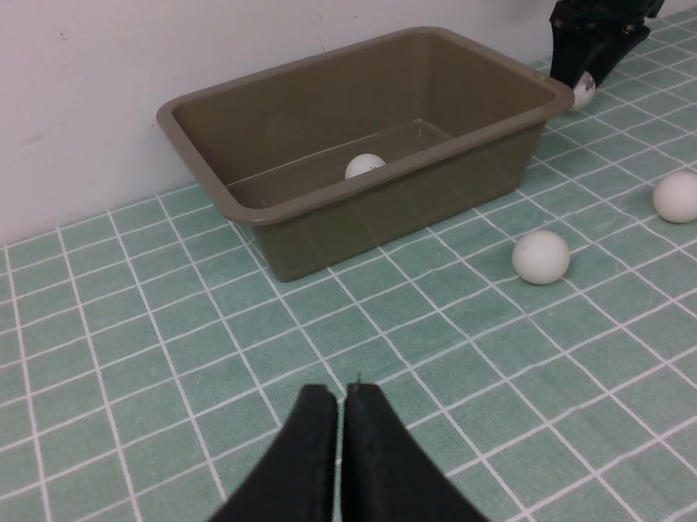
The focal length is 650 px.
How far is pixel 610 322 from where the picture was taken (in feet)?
1.537

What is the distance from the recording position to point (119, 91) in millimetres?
589

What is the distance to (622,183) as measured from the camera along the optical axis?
0.598 metres

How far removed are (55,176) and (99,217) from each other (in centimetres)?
5.5

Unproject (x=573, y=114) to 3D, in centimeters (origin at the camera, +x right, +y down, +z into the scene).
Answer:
(23.7, -15.5, 70.4)

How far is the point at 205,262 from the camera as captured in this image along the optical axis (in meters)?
0.563

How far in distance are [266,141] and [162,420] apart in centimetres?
31.4

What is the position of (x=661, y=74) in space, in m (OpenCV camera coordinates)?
(0.350, -0.209, 0.754)

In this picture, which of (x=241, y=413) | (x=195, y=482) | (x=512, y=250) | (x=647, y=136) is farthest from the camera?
(x=647, y=136)

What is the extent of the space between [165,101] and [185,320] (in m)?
0.229

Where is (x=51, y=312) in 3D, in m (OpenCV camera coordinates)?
(-0.242, 0.042, 0.529)

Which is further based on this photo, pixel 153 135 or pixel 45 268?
pixel 153 135

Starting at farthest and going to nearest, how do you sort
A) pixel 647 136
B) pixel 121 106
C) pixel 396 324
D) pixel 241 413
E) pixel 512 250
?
pixel 647 136
pixel 121 106
pixel 512 250
pixel 396 324
pixel 241 413

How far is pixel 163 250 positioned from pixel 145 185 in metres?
0.103

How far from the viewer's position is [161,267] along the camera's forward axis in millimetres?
563

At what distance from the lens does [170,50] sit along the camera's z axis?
1.941 feet

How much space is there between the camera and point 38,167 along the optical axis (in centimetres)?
59.0

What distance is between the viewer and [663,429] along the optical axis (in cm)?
39.8

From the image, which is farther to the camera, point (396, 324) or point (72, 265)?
point (72, 265)

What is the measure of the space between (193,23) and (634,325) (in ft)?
1.454

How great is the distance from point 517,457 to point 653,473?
7.3 cm

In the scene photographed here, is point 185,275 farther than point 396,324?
Yes

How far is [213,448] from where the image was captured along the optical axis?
0.413 metres
